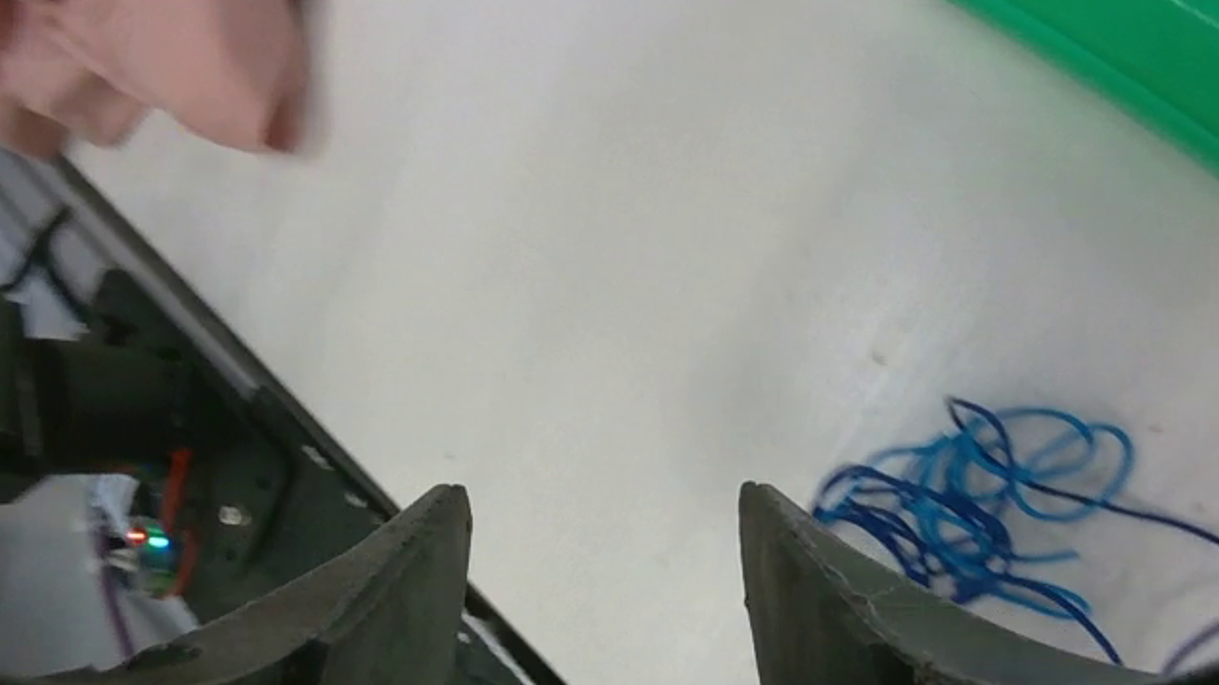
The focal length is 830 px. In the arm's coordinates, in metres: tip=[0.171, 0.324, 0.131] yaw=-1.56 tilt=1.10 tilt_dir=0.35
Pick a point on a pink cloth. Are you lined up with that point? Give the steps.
Pink cloth: pixel (108, 29)
Spot straight below the gripper: (815, 498)
Offset right in the picture: about -0.328 m
Offset up in the picture: about 0.227 m
Picture right, in the arm's axes = (cos(yaw), sin(yaw)) = (cos(-1.56), sin(-1.56)) = (0.011, -1.000)
Picture up, in the arm's axes = (-sin(yaw), cos(yaw)) = (1.000, 0.011)
Move = offset right * picture right + offset up * picture up = -0.328 * (0.011, -1.000) + 0.227 * (1.000, 0.011) = (0.223, 0.330) m
Target = tip + move = (0.171, 0.324) + (0.223, 0.330) = (0.394, 0.654) m
Length of the move = sqrt(0.223^2 + 0.330^2) = 0.398 m
Lined up (within 0.02 m)? 0.398 >= 0.02, so no
